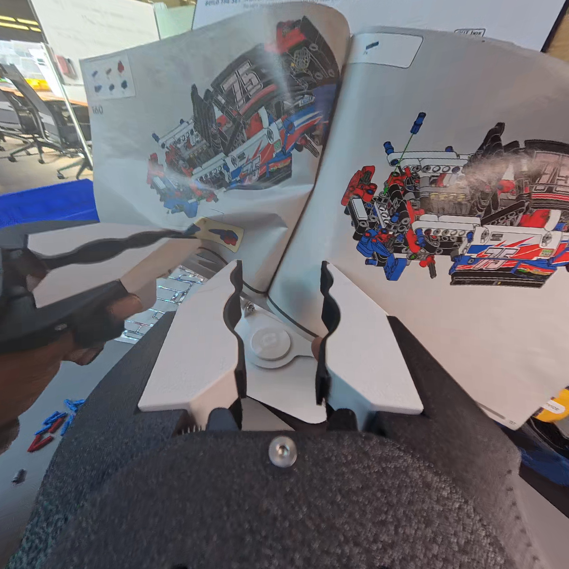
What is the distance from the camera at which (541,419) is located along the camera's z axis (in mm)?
212

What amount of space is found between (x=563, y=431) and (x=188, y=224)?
1.219ft

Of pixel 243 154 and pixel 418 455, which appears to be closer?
pixel 418 455

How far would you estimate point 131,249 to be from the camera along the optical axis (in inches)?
6.33

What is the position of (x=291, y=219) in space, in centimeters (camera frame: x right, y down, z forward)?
(0.5, -4.4, 16.0)

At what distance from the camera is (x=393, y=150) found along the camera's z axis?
0.149m

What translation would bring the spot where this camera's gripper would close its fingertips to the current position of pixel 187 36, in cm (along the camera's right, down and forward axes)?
(-6.7, -15.7, 1.2)

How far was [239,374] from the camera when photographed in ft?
0.233

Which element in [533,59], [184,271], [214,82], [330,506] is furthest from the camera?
[184,271]

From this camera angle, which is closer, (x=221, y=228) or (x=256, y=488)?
(x=256, y=488)

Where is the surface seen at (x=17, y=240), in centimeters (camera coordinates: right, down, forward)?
(-17.0, -2.8, 15.2)

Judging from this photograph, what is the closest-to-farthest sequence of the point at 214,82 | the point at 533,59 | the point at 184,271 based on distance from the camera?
the point at 533,59, the point at 214,82, the point at 184,271

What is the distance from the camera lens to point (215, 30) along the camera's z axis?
155mm

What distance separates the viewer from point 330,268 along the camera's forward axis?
0.408 ft

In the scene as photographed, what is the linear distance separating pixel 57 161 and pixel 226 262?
4676 mm

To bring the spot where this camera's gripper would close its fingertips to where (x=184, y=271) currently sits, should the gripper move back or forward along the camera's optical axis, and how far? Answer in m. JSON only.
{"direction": "forward", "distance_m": 0.320}

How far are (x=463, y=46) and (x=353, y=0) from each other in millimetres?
93

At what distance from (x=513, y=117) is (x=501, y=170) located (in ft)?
0.086

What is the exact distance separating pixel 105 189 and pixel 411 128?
260 millimetres

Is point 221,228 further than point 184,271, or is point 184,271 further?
point 184,271

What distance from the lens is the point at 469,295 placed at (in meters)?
0.147

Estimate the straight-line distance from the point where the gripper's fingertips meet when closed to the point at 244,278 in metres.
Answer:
0.044

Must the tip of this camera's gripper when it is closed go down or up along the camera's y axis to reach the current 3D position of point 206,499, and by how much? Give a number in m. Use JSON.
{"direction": "down", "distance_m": 0.053}

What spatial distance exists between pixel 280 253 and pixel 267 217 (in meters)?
0.026

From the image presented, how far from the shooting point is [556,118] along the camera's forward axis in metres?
0.122

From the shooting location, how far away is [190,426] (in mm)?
63

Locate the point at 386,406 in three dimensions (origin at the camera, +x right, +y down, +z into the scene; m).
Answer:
(0.026, 0.032, 0.062)
